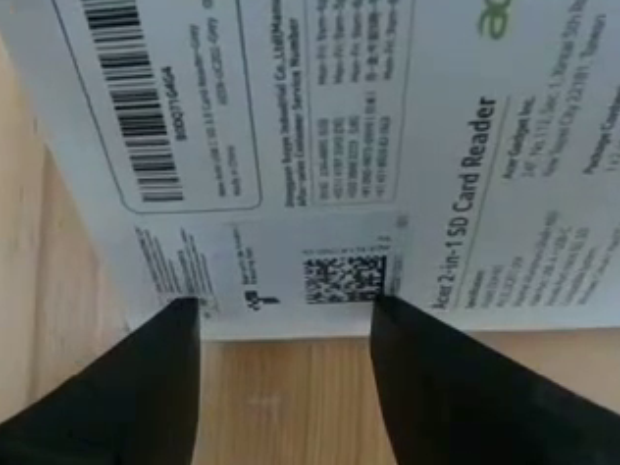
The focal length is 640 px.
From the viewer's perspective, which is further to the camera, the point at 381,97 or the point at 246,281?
the point at 246,281

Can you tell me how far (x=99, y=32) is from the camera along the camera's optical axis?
70 millimetres

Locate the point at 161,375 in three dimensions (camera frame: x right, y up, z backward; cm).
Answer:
(-1.8, -1.7, -7.5)

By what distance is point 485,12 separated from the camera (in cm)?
7.2

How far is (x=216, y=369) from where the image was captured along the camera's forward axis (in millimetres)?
126

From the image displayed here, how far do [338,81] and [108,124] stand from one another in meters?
0.030

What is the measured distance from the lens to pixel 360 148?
0.085 metres

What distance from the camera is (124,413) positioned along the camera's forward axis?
0.065 m

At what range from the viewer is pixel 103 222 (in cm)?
9.3

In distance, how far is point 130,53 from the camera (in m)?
0.072

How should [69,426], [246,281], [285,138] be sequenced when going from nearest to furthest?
[69,426]
[285,138]
[246,281]

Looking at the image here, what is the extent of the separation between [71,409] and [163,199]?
35 millimetres

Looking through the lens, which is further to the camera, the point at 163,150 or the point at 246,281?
the point at 246,281

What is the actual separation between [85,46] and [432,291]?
6.8cm

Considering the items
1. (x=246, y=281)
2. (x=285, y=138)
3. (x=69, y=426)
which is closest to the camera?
(x=69, y=426)

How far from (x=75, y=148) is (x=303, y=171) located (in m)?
0.031

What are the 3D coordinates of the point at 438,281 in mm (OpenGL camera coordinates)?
(21, -8, -107)

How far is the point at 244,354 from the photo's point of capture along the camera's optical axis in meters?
0.126

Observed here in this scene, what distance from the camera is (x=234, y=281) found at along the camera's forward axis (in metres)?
0.105

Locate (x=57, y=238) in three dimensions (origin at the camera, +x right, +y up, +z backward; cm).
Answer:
(-5.4, -0.1, -13.0)

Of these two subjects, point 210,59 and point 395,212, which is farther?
point 395,212
